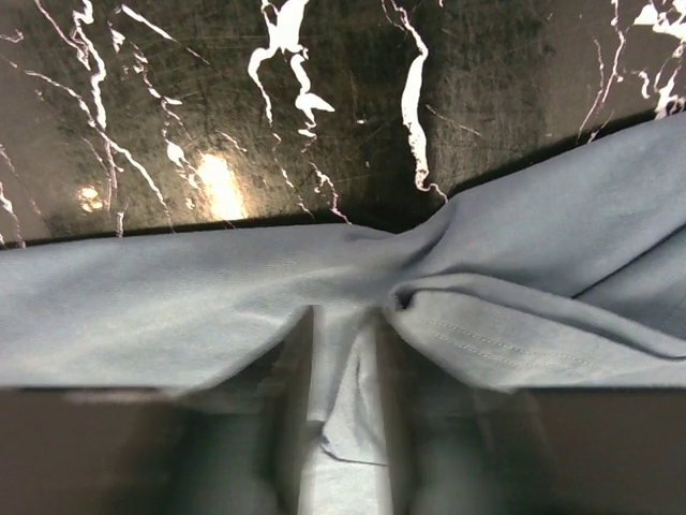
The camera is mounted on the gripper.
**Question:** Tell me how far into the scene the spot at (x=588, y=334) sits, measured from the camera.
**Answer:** 0.158 meters.

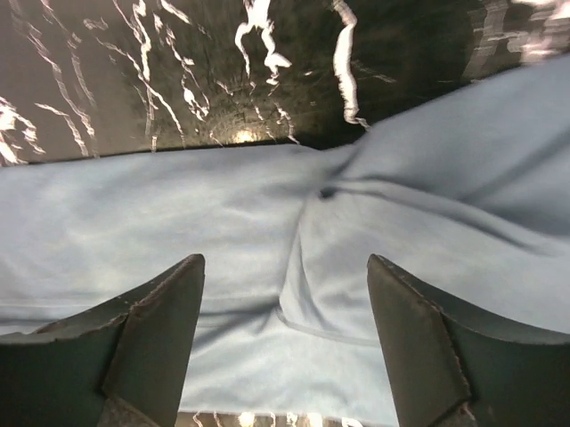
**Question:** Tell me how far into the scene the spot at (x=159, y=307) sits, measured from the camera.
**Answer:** 0.099 meters.

